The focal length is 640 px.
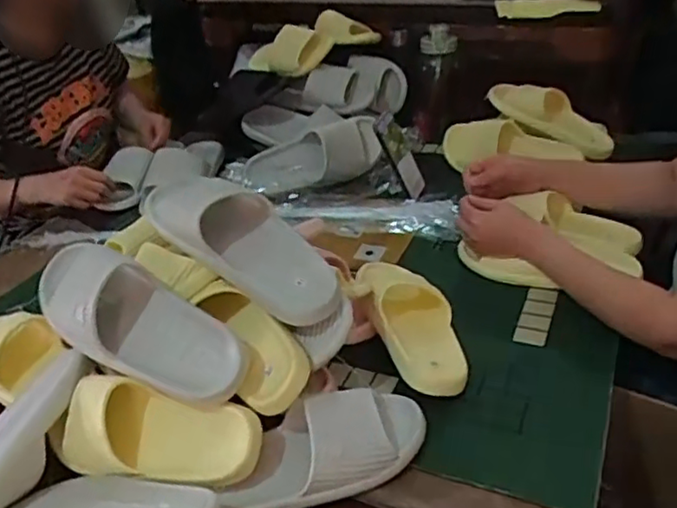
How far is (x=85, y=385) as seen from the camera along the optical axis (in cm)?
72.3

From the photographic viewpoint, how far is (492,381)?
761 mm

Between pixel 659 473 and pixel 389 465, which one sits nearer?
pixel 389 465

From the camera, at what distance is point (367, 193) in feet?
4.000

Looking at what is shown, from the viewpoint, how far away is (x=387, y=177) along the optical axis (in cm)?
122.4

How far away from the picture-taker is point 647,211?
3.510 feet

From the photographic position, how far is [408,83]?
1.385 m

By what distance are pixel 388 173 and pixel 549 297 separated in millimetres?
438

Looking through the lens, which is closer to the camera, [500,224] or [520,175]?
[500,224]

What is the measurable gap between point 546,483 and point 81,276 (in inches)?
21.34

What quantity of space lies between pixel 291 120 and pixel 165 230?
0.605 m

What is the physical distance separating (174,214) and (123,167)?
23.43 inches

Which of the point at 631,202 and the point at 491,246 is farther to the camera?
the point at 631,202

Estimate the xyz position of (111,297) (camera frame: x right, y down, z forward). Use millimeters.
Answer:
(-253, 49, 708)

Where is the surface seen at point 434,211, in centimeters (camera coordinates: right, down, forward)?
(16.2, -7.1, 107.3)

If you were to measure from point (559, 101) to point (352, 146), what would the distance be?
42.5cm

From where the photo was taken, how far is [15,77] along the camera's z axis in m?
1.263

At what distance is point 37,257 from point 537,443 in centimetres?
88.9

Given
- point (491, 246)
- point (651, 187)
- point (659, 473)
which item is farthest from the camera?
point (651, 187)

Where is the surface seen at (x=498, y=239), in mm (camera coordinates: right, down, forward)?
(231, -21, 916)

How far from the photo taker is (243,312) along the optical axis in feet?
2.448

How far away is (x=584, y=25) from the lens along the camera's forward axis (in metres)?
1.278

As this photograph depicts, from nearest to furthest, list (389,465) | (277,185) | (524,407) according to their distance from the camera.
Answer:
(389,465) < (524,407) < (277,185)
